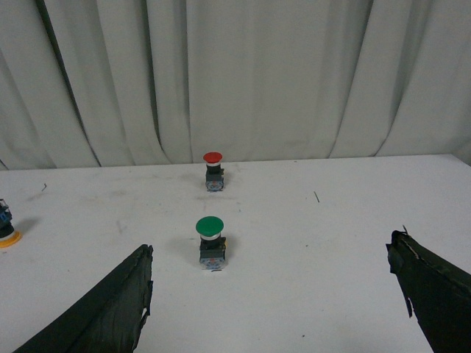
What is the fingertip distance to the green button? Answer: approx. 30.2 cm
